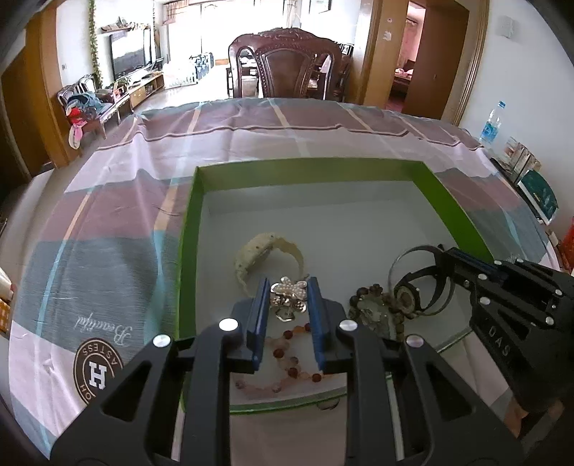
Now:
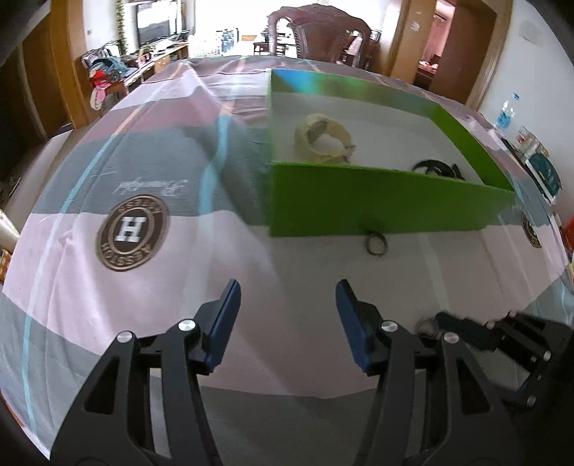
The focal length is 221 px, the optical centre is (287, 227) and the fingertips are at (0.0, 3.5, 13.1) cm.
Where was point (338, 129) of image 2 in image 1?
[289, 247]
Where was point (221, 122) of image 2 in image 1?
[156, 240]
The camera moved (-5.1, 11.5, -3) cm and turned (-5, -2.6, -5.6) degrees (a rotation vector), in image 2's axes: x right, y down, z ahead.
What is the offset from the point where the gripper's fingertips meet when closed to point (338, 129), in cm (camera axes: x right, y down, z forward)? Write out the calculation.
In image 1: (289, 247)
Lens distortion: too large to triangulate
Depth by eye ≈ 23.1 cm
Right of the camera ≈ 5.9 cm
Down from the camera ≈ -11.2 cm
From the fingertips = (right, down, depth) - fingertips = (5.9, -11.2, 23.1) - (0.0, 3.5, 13.1) = (5.9, -14.7, 10.0) cm
Between the fingers? no
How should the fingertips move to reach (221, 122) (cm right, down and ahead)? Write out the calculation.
In image 1: (156, 240)
Lens distortion: too large to triangulate
Depth by eye ≈ 25.5 cm
Right of the camera ≈ -8.6 cm
Down from the camera ≈ -13.6 cm
From the fingertips = (right, down, depth) - fingertips = (-8.6, -13.6, 25.5) - (0.0, 3.5, 13.1) = (-8.6, -17.1, 12.4) cm
Between the fingers? no
